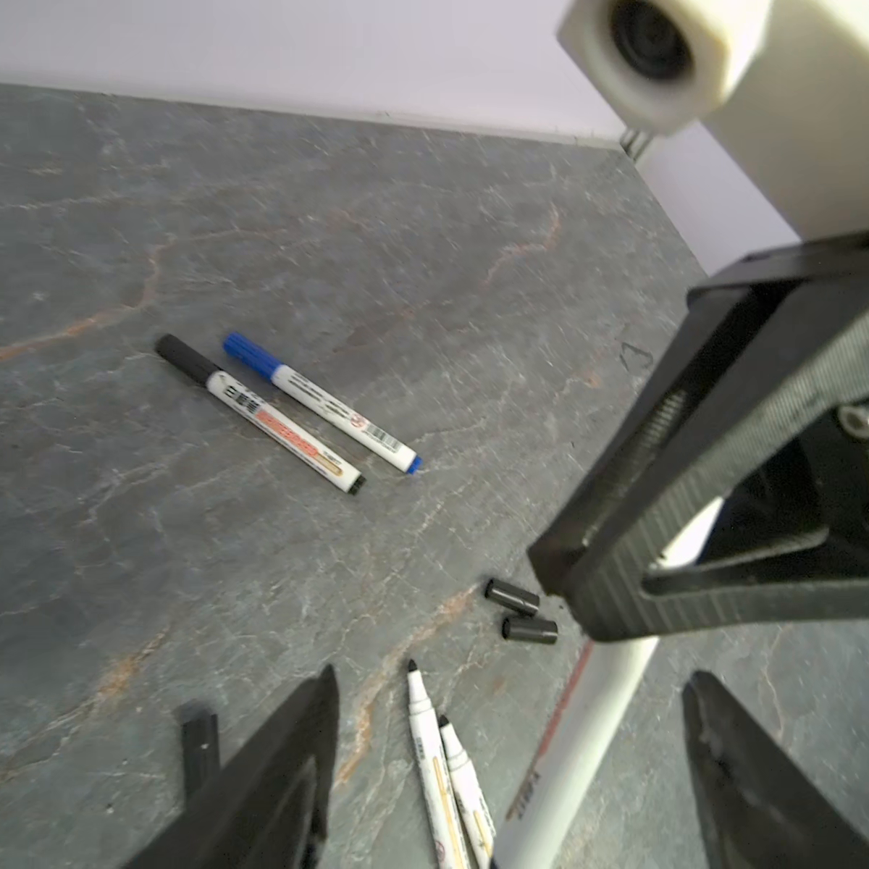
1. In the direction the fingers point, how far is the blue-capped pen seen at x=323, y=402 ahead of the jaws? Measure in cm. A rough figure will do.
Still 22 cm.
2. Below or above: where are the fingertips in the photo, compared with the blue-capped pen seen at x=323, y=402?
The fingertips appear below the blue-capped pen seen at x=323, y=402 in the photo.
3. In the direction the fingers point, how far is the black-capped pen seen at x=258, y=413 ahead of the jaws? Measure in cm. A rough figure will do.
Still 20 cm.
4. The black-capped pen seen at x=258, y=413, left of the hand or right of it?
Left, no doubt.
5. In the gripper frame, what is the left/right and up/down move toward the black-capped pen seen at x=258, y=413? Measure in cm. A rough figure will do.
You'd move 14 cm left and 3 cm down.
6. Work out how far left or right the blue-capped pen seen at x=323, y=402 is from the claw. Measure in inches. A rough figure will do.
Looks like 4 in left.
